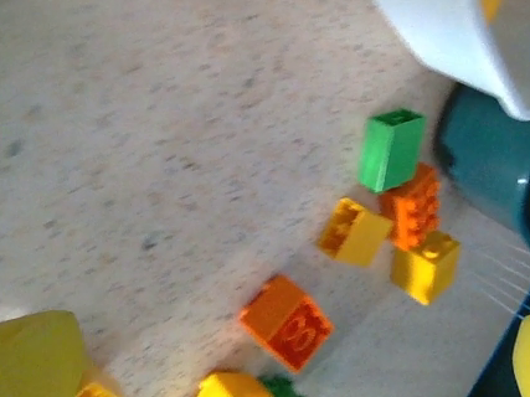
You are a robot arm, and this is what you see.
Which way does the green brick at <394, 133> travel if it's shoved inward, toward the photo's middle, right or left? Left.
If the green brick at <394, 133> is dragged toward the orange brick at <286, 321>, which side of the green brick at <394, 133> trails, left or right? Right.
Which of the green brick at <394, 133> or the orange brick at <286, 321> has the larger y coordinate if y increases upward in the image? The green brick.
